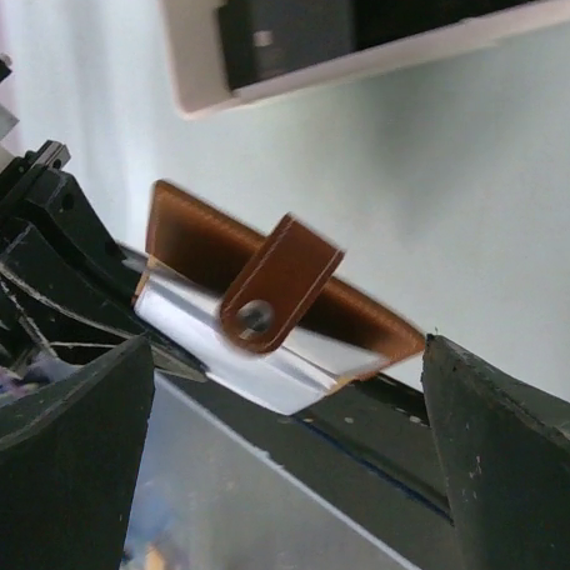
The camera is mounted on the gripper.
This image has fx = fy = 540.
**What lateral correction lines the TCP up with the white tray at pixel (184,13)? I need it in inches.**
2.8 to the left

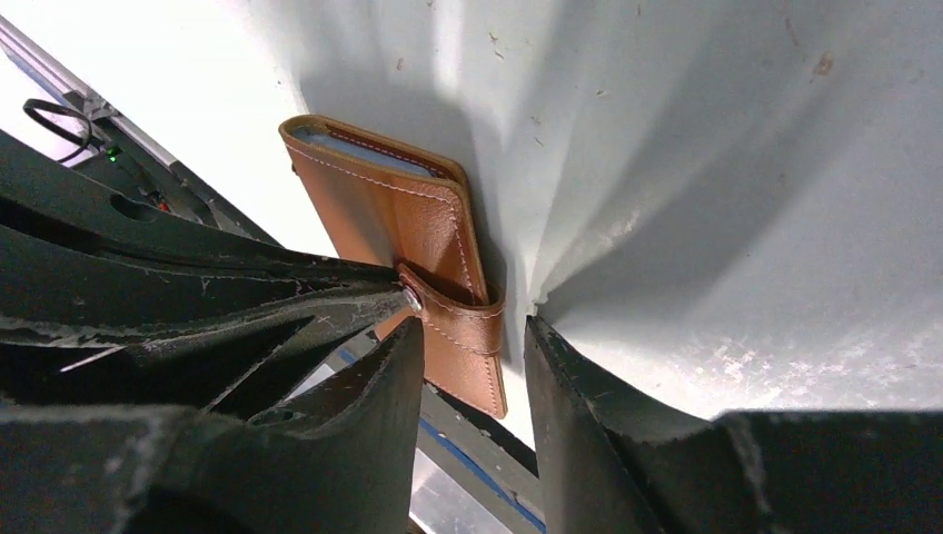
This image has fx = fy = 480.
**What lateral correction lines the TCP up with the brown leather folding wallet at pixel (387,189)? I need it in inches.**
0.9 to the left

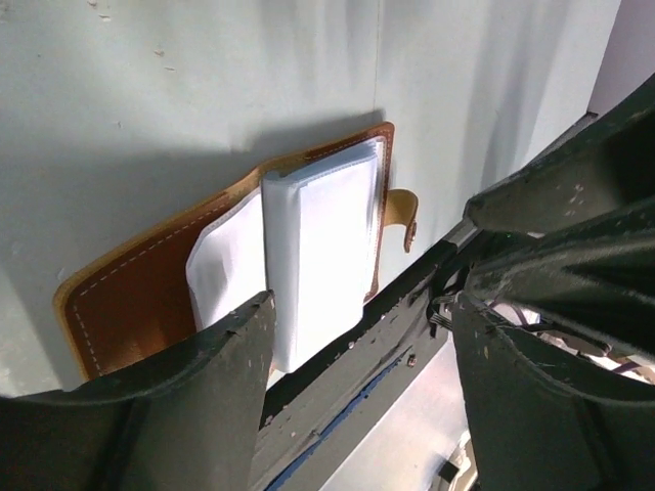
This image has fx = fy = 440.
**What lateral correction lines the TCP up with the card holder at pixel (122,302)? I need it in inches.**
2.9 to the left

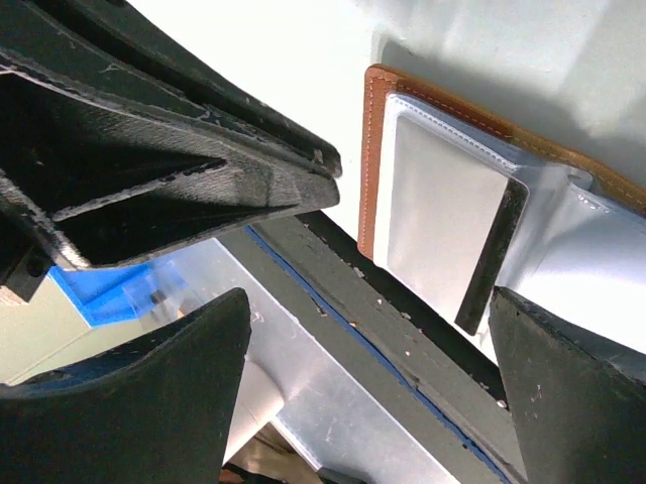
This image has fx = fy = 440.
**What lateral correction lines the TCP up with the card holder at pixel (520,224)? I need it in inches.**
2.0 to the right

